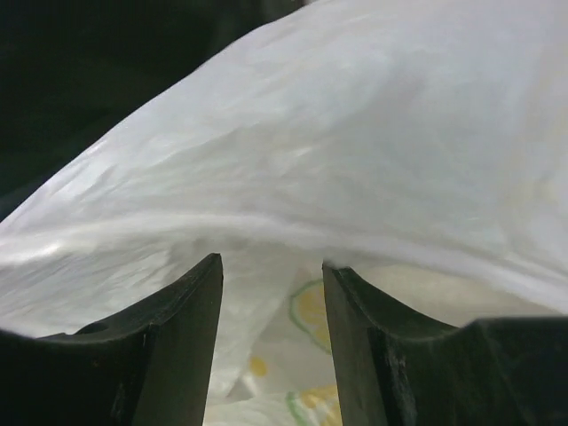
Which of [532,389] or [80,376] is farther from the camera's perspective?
[80,376]

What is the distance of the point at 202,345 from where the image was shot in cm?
11.0

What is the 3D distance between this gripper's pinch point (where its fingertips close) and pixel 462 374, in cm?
11.5

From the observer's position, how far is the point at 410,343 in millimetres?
43

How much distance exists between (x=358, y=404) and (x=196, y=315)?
0.05 m

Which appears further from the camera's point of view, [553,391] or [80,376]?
[80,376]

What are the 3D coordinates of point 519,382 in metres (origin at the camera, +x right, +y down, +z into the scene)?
(0.020, 0.015, 0.030)

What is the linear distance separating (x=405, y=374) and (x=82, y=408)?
50 mm

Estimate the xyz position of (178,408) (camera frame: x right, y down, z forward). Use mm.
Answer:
(-27, 49, 87)

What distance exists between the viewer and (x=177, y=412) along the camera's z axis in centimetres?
8.7

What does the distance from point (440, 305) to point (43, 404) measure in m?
0.22

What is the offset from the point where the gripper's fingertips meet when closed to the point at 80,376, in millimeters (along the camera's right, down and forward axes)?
(-24, 4, -98)

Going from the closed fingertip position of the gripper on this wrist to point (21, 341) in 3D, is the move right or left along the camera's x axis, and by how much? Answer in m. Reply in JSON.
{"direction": "left", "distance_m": 0.025}

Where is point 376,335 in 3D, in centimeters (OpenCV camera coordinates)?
(1.7, 2.2, 6.4)

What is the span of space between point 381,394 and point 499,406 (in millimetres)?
32

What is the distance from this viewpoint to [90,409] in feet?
0.18

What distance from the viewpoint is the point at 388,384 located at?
0.184 feet

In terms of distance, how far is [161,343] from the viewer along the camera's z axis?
0.08 m

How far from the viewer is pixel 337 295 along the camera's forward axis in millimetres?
105

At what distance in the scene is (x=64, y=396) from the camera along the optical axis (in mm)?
49

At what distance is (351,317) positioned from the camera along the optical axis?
0.08m
